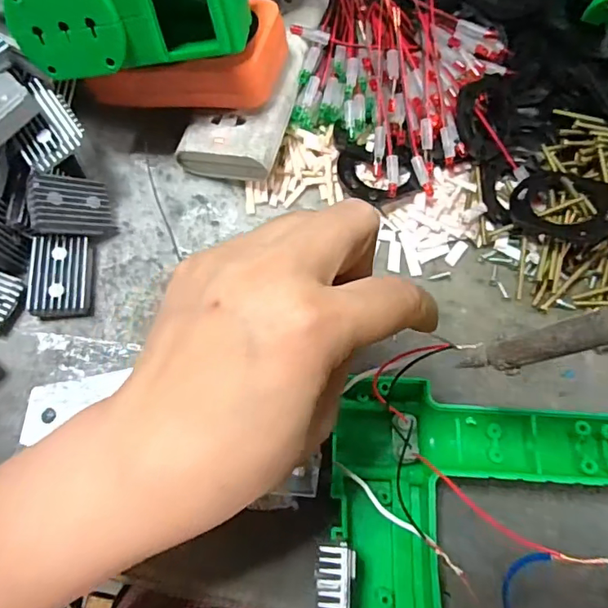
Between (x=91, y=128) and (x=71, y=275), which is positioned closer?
(x=71, y=275)

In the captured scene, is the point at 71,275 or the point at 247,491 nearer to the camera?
the point at 247,491

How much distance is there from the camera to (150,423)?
0.149m

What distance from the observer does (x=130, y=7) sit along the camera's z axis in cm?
22.9

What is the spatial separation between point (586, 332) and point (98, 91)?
311 mm

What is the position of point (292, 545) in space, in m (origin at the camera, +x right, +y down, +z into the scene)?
(-0.006, 0.118, 0.250)

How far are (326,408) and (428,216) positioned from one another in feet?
0.611

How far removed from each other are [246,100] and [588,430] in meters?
0.251

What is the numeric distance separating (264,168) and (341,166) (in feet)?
0.179

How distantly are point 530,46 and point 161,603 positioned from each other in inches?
19.52

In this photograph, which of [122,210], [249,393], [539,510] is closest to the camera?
[249,393]

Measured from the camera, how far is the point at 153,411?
15.1 centimetres

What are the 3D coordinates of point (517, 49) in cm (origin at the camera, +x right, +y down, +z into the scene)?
(14.5, -17.4, 33.5)

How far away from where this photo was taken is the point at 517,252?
314 millimetres

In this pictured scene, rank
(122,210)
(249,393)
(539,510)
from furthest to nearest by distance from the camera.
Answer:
(122,210)
(539,510)
(249,393)

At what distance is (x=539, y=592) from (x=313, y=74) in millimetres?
320

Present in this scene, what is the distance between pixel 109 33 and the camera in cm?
23.8

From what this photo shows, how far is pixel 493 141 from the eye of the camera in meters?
0.320

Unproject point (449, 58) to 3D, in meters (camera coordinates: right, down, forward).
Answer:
(0.093, -0.158, 0.314)

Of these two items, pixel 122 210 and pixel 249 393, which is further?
pixel 122 210

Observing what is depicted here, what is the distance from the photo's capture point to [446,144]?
0.307m

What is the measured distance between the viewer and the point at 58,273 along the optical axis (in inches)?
10.85

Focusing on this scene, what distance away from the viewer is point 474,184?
317 mm
